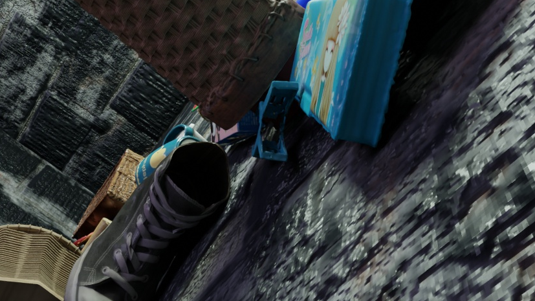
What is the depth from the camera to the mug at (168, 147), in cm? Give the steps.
Edges: (134, 176), (199, 133)
Physical size across the view ≈ 12.1 cm
Size in pixels = √((199 − 134)² + (176 − 133)²) = 78 px
Focal length ≈ 590 px
Depth = focal length × physical size / size in pixels = 590 × 12.1 / 78 = 91.5 cm
